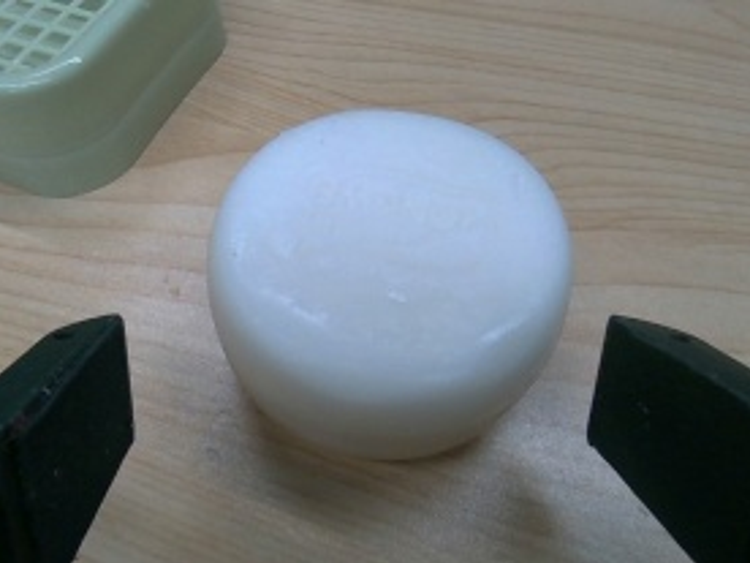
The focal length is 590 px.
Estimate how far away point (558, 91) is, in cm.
17.0
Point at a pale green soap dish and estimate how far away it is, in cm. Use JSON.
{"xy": [31, 88], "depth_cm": 13.2}
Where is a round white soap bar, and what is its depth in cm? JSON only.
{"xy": [389, 251], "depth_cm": 9.8}
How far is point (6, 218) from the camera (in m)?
0.154
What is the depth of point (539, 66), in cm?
17.5
